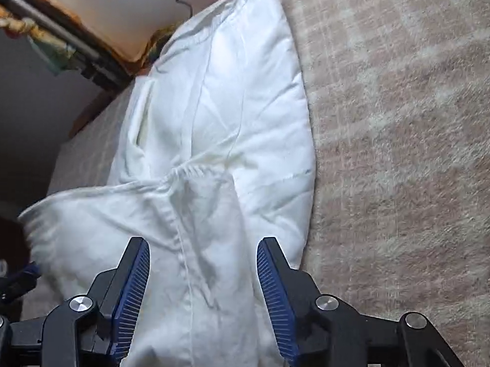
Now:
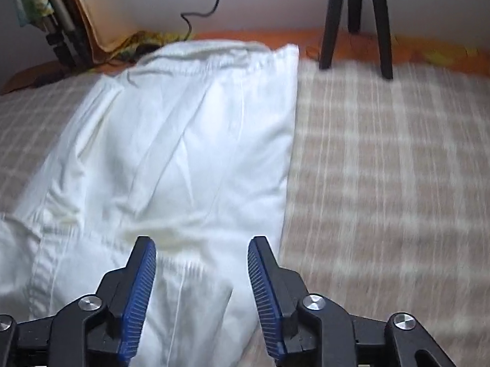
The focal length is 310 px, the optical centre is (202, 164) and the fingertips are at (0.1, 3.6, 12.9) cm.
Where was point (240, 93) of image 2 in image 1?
[237, 28]
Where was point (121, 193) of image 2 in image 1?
[175, 154]
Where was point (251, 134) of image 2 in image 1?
[255, 53]
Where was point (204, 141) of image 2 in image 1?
[221, 78]
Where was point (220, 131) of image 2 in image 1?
[231, 64]
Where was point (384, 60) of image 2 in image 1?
out of view
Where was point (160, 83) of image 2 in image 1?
[182, 60]
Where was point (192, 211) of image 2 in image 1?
[227, 134]
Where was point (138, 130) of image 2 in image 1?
[175, 101]
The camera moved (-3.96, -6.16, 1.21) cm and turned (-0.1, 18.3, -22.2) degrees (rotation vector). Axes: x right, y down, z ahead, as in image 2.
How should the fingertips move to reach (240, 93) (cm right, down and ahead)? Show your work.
Same point in image 1: (237, 28)
Lens distortion: too large to triangulate
Estimated depth ≈ 27.0 cm
Right of the camera ≈ 3.4 cm
Down from the camera ≈ -6.4 cm
From the fingertips = (right, down, depth) − fingertips = (3.4, -6.4, 27.0) − (0.1, 3.6, 12.9) = (3.3, -10.0, 14.1) cm
Between the fingers? no
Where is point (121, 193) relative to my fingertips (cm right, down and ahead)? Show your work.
Same point in image 1: (175, 154)
Lens distortion: small
Without the rotation = (175, 154) rotated by (0.1, -18.3, 22.2) degrees = (78, 122)
Shift in y = 122 − 193 = -71 px
Pixels from centre = 122 − 164 = -42 px
Depth = (focal length × move down − pixels from centre × move ahead) ÷ shift = (310 × (-6.16) − (-42) × 1.21) ÷ (-71) = (-1909.6 − (-50.82)) ÷ (-71) = -1858.78 ÷ (-71) = 26.2 cm
Right of the camera ≈ -7.0 cm
Down from the camera ≈ 2.5 cm
From the fingertips = (right, down, depth) − fingertips = (-7.0, 2.5, 26.2) − (0.1, 3.6, 12.9) = (-7.1, -1.1, 13.3) cm
Between the fingers? no
